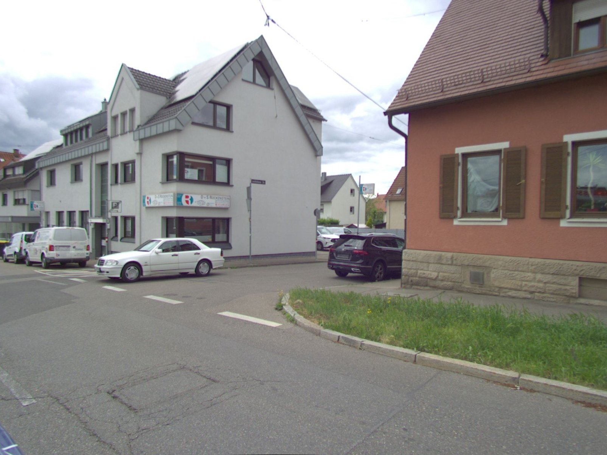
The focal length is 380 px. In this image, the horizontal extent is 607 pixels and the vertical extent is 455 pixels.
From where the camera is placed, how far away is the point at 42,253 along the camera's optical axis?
17.4 m

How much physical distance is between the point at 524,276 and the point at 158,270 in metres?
10.5

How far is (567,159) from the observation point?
787 cm

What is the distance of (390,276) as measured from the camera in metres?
14.6

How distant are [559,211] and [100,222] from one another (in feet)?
77.9

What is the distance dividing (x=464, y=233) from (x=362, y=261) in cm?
408

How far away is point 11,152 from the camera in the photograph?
53560 mm

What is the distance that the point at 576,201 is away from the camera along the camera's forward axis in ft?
26.1

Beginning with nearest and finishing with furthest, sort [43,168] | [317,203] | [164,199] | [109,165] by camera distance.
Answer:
[164,199] < [109,165] < [317,203] < [43,168]

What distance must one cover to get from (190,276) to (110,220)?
39.2 ft

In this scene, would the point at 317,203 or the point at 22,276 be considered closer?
the point at 22,276

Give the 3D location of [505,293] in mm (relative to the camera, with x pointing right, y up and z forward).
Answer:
(4377, -1397, 8558)

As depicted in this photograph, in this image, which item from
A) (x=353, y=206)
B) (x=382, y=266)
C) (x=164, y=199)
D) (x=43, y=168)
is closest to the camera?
(x=382, y=266)

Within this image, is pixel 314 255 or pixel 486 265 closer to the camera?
pixel 486 265

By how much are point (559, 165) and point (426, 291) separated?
3716 mm

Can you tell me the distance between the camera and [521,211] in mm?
8396

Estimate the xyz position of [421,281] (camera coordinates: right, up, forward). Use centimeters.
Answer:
(297, -134, 980)

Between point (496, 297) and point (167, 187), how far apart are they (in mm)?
14614

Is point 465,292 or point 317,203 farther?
point 317,203

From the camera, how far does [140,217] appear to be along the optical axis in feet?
63.9

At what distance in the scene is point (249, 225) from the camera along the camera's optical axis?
20.4 meters

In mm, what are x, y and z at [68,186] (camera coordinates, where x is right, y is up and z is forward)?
(-17022, 2882, 26323)

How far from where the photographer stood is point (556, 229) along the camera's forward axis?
26.4 ft
